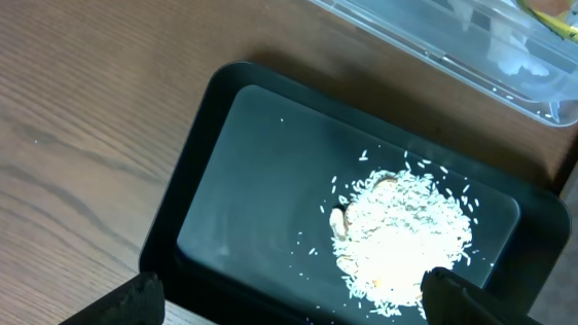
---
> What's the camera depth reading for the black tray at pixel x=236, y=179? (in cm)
about 27.9 centimetres
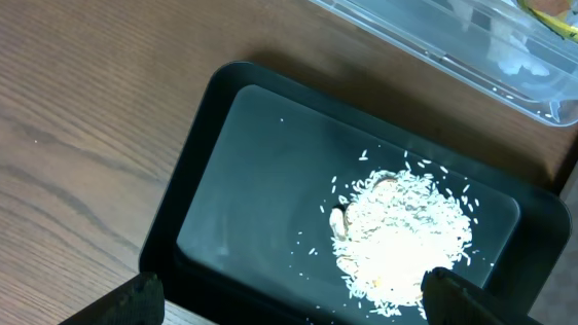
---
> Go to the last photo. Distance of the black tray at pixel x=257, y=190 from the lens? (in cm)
about 27.8 centimetres
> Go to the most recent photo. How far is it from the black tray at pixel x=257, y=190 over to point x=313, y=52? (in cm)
about 12.1 centimetres
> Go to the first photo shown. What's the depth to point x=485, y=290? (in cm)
about 26.7 centimetres
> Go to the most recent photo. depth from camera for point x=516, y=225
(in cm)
about 26.2 centimetres
